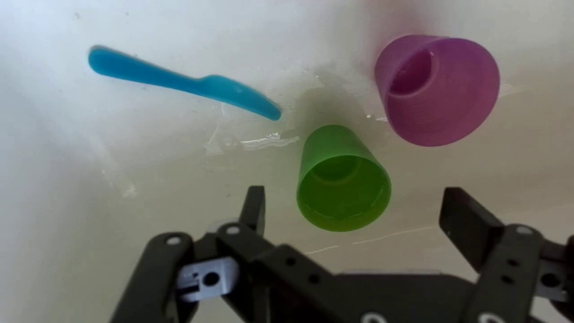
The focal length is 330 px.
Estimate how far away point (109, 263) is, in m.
0.344
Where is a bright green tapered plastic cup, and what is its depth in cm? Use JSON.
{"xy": [343, 187], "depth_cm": 31.8}
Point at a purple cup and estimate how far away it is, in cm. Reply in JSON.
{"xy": [437, 75], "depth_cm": 28.7}
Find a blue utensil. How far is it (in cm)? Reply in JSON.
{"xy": [112, 64], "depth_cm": 28.5}
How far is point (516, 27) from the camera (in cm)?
28.1
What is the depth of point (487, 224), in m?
0.125
